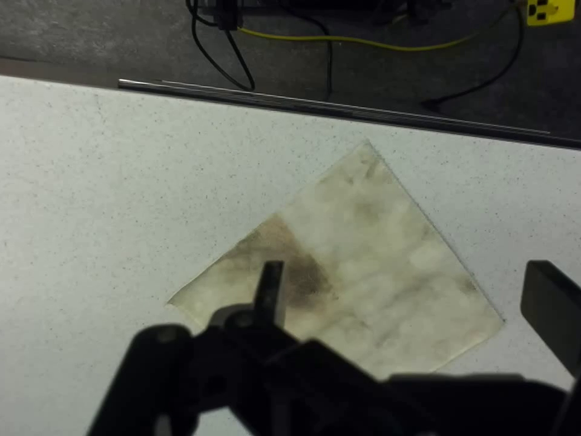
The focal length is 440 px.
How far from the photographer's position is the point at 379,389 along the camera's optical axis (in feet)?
0.28

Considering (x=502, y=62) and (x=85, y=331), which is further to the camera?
(x=502, y=62)

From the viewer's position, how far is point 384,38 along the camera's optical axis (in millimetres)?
1258

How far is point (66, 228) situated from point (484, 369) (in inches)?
20.61

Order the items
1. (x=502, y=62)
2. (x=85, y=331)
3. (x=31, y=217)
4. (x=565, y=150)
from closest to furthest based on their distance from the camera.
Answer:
1. (x=565, y=150)
2. (x=31, y=217)
3. (x=85, y=331)
4. (x=502, y=62)

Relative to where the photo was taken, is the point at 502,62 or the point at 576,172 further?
the point at 502,62

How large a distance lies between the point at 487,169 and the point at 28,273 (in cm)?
52.6

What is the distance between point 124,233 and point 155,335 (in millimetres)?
428

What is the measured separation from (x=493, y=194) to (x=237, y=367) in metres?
0.44

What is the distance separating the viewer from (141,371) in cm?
9.8

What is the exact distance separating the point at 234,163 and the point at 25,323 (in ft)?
1.05

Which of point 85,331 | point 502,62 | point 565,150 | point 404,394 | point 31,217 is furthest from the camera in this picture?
point 502,62

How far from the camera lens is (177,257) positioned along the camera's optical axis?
517 mm

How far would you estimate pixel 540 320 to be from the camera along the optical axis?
0.470 ft

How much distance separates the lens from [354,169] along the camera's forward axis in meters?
0.47

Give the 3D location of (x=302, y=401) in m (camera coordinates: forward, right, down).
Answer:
(0.088, 0.003, 0.036)

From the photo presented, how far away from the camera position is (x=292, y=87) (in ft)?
4.35

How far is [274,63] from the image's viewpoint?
51.12 inches

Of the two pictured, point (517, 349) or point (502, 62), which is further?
point (502, 62)

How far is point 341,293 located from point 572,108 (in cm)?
120.9

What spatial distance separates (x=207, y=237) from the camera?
50.8 cm

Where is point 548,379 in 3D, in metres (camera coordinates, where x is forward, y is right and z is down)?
(0.545, 0.327, 0.205)

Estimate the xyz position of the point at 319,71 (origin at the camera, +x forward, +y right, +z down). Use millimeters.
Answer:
(1303, 86, -430)
